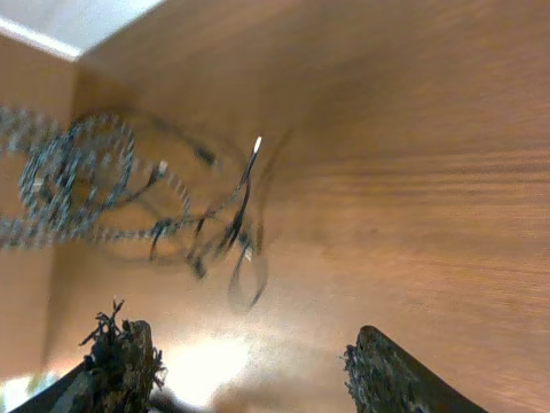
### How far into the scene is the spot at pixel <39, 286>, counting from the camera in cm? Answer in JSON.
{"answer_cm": 89.7}

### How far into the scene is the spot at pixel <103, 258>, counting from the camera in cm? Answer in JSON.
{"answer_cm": 76.2}

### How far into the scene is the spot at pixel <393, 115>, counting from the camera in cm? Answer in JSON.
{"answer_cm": 40.5}

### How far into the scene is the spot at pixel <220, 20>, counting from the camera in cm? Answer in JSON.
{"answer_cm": 61.2}

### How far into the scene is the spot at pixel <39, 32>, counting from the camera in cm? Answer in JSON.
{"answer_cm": 86.3}

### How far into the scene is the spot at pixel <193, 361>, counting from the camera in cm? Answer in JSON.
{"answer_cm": 55.6}

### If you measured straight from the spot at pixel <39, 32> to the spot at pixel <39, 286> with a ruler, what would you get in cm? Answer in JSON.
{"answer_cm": 62.1}

